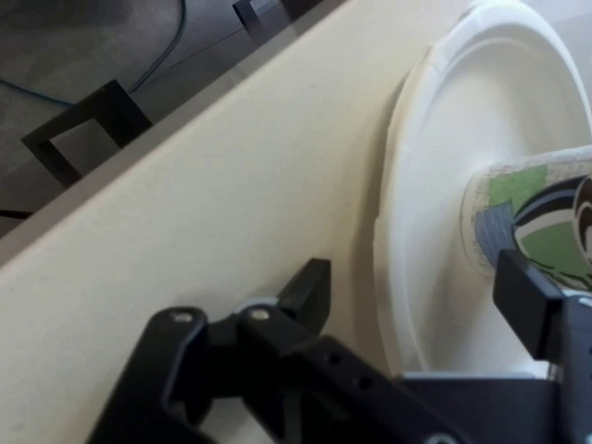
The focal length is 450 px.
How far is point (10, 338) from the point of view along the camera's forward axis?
109 millimetres

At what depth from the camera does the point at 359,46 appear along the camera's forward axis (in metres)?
0.17

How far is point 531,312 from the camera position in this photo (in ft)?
0.44

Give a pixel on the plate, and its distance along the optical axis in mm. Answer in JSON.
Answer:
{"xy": [500, 111], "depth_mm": 234}

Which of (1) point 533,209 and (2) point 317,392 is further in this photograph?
(1) point 533,209

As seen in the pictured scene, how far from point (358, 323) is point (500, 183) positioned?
0.317ft

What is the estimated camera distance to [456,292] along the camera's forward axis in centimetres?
21.6

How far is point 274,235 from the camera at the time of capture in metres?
0.15

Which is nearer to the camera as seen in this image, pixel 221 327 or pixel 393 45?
pixel 221 327

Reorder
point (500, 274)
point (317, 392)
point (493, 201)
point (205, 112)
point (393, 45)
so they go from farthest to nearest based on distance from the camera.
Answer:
point (493, 201) → point (393, 45) → point (500, 274) → point (205, 112) → point (317, 392)

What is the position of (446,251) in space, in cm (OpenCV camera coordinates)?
(7.2, 1.4, 21.1)

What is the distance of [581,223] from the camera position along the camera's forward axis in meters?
0.17

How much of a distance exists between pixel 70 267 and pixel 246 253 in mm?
50

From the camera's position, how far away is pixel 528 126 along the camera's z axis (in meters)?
0.25

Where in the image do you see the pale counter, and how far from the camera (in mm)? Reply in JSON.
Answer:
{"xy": [205, 215], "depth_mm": 138}

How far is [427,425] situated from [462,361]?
0.544 feet

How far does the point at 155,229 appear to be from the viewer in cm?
12.9

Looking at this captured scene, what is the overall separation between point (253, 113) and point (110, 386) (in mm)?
89

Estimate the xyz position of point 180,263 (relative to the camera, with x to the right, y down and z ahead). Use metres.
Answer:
(-0.033, 0.012, 0.133)
